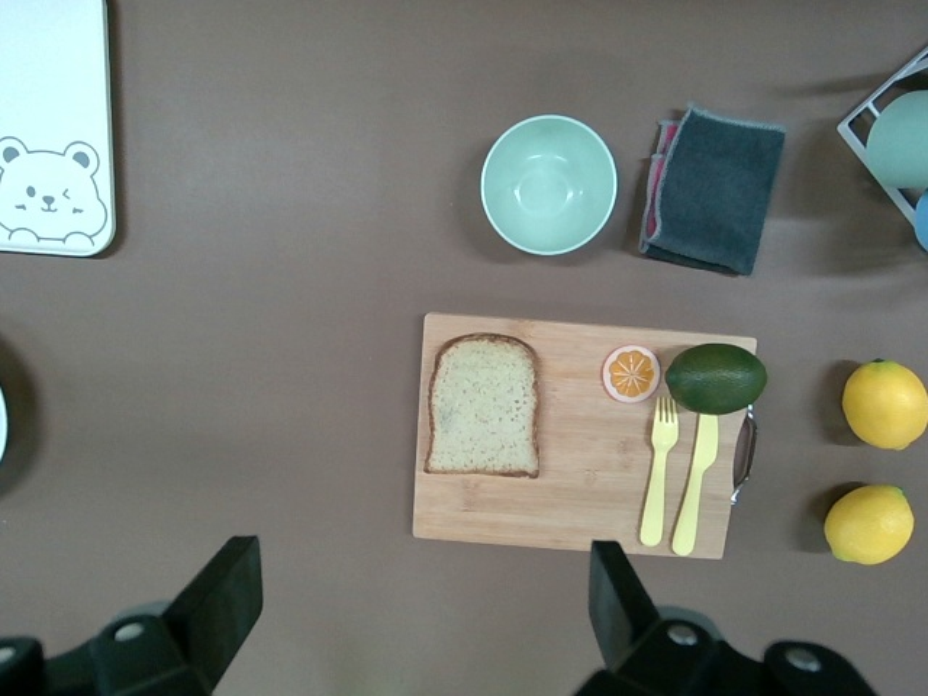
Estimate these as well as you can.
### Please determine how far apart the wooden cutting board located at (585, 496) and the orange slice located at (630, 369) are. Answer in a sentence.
The distance is about 5.6 inches.

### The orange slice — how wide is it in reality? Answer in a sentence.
It measures about 2.2 inches.

